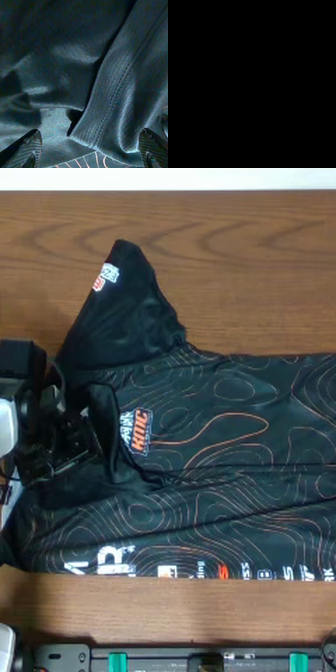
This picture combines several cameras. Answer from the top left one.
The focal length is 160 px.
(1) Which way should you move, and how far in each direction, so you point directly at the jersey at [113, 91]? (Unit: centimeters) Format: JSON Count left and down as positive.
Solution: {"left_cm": -1.5, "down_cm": -2.3}
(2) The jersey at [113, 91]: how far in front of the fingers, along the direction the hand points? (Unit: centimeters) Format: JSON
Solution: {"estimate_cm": 1.5}
